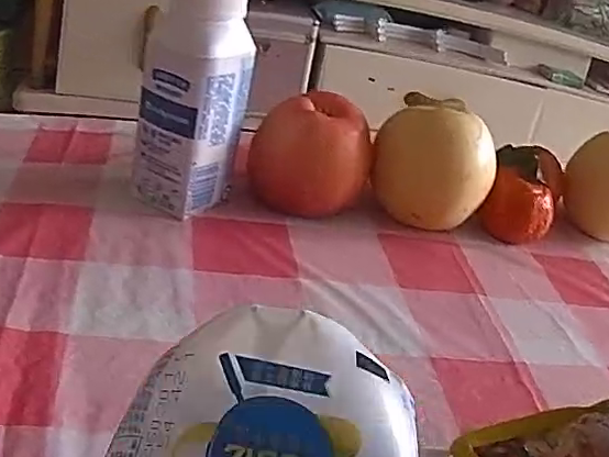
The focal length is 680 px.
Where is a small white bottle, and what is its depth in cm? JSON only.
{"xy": [197, 71], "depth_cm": 32.9}
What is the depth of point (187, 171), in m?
0.363
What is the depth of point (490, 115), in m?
1.471
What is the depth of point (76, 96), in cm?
138.0
